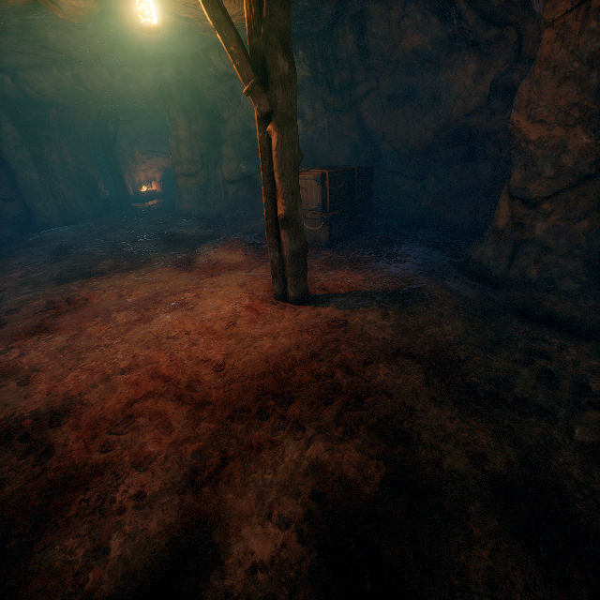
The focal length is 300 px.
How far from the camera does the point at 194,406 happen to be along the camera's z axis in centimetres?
289

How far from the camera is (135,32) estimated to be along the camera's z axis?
771 cm

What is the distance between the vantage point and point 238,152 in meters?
11.4

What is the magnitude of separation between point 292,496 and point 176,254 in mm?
6997

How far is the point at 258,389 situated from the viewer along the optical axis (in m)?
3.03

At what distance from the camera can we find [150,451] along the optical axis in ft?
8.14

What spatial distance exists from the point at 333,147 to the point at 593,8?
7923 millimetres

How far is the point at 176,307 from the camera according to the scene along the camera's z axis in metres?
4.82

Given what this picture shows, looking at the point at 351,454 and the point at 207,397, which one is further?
the point at 207,397

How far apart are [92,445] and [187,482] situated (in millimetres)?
1022

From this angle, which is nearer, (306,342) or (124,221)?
(306,342)

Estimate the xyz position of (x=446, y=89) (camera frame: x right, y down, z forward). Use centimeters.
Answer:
(354, -508, 724)

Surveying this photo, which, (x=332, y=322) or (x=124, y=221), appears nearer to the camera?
(x=332, y=322)

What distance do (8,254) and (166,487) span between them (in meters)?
10.4

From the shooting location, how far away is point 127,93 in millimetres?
10977

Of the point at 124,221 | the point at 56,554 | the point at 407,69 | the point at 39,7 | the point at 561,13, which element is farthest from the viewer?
the point at 124,221

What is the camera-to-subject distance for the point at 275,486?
212 cm

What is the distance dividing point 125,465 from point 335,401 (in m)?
1.81

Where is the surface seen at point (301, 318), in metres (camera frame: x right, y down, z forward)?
(0.02, 0.26, 4.28)

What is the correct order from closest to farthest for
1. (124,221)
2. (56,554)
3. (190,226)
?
(56,554), (190,226), (124,221)

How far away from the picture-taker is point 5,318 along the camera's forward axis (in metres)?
4.60

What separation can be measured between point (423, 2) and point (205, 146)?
27.2ft

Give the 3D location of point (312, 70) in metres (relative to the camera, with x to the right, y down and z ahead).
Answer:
(0.38, -6.92, 9.05)
